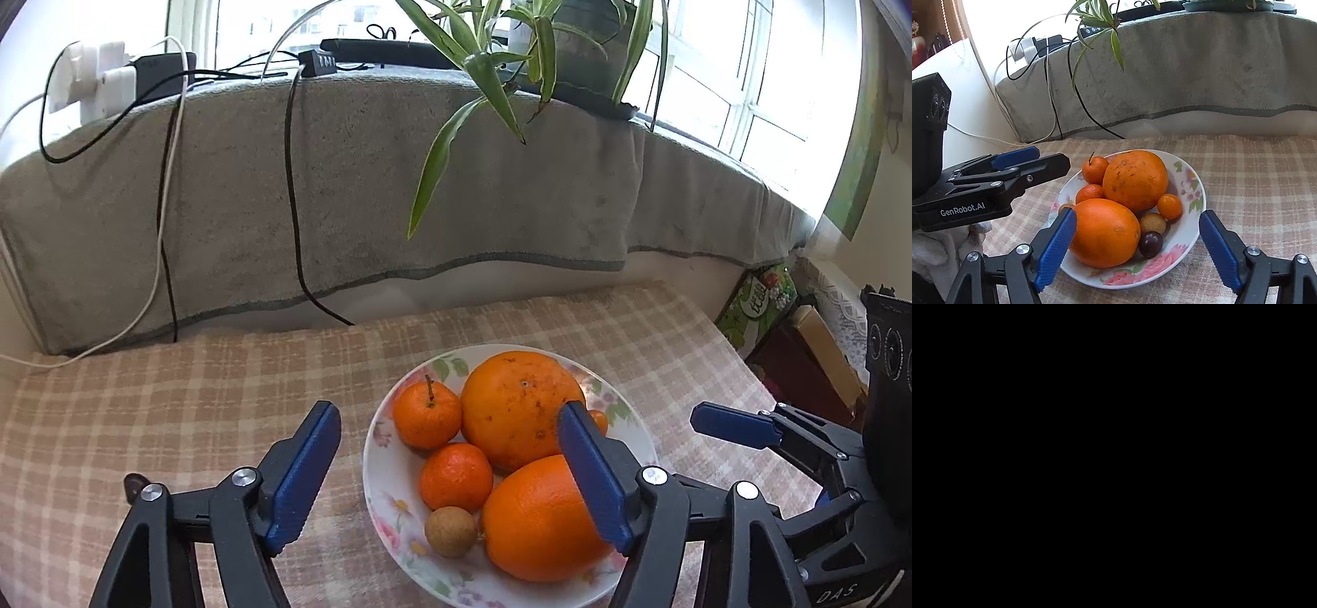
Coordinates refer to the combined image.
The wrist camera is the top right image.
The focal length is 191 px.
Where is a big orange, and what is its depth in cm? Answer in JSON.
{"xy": [1135, 178], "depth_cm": 17.9}
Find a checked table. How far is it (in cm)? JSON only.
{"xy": [1273, 182], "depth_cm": 19.2}
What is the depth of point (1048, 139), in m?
0.47
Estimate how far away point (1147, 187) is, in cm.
17.8
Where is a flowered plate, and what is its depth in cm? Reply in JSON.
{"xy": [1192, 182], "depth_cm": 19.5}
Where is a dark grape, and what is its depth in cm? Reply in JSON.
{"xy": [1150, 244], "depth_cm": 15.5}
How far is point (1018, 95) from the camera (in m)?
0.40
